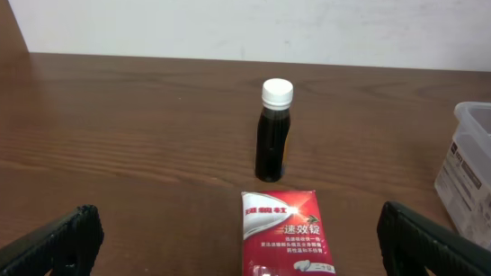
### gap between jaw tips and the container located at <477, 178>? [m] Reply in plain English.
The container located at <477, 178> is located 0.248m from the end effector's fingertips.

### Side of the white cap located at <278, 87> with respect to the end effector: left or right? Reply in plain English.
With the gripper as reference, the white cap located at <278, 87> sits to the right.

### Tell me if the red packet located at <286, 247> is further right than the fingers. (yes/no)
Yes

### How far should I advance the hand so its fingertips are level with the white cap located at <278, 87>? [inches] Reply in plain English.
To be level with the white cap located at <278, 87>, the gripper must still advance 7.6in.

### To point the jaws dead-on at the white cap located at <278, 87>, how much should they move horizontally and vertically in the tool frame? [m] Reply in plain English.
Aligning the claw with the white cap located at <278, 87> in the gripper frame takes 0.043m right and 0.028m down.

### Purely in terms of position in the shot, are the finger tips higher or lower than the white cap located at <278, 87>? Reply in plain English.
The finger tips are lower in the shot.

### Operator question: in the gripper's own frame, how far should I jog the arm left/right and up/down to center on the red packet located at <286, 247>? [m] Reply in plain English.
In the end effector's frame, pointing the fingers straight at the red packet located at <286, 247> calls for a shift of 0.041m right and 0.118m down.

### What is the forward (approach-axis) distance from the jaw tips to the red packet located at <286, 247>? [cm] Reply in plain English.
Depth-wise, along the approach, the red packet located at <286, 247> lies in front of the fingers by 8.6cm.

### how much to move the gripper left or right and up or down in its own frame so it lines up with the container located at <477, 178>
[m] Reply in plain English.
In the gripper's own frame, pointing the fingers straight at the container located at <477, 178> calls for a shift of 0.201m right and 0.079m down.

